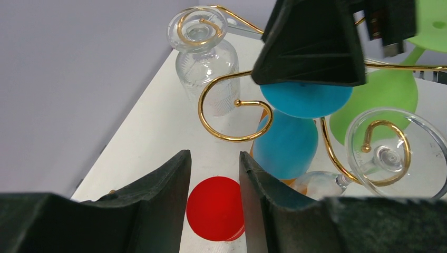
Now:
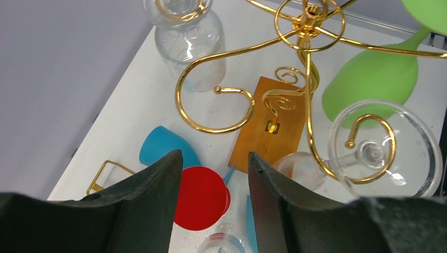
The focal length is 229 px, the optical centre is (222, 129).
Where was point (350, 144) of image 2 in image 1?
[366, 147]
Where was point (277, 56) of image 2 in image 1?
hidden
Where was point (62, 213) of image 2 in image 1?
on the gripper
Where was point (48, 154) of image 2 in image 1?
[54, 184]
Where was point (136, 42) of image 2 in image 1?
[146, 78]
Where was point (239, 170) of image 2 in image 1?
hidden
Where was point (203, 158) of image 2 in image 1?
hidden
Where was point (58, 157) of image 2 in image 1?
[62, 188]
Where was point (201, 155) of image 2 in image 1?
hidden
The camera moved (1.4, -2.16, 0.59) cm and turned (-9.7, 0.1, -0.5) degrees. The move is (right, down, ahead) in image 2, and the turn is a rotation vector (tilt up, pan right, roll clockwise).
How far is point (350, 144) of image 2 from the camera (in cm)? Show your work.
Match in image 1: (366, 147)
Lens distortion: small
With the camera's turn undone = (366, 147) rotated by (9.7, -0.1, 0.5) degrees = (366, 109)
Shift in y = 109 - 144 = -35 px
Pixels from centre = 109 - 129 = -20 px
Depth = (focal length * move down - pixels from centre * move ahead) / shift = (229 * (-2.16) - (-20) * 0.59) / (-35) = (-494.64 - (-11.8)) / (-35) = -482.84 / (-35) = 13.8 cm
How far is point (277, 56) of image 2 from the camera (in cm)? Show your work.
Match in image 1: hidden, so can't triangulate
Depth by eye ~ 54.5 cm
